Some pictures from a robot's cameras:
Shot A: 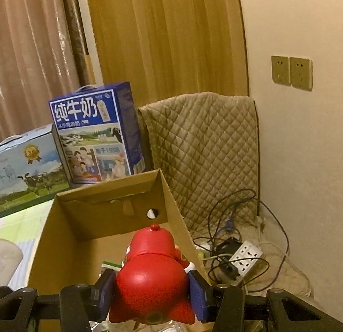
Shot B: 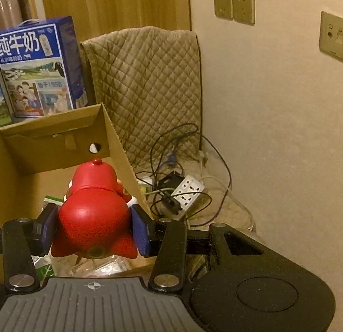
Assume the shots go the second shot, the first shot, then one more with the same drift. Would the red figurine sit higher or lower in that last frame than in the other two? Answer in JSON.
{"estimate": "lower"}
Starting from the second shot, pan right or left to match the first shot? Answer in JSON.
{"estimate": "left"}
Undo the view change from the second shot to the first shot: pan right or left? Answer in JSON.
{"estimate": "right"}
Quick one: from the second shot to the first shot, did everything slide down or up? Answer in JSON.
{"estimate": "down"}
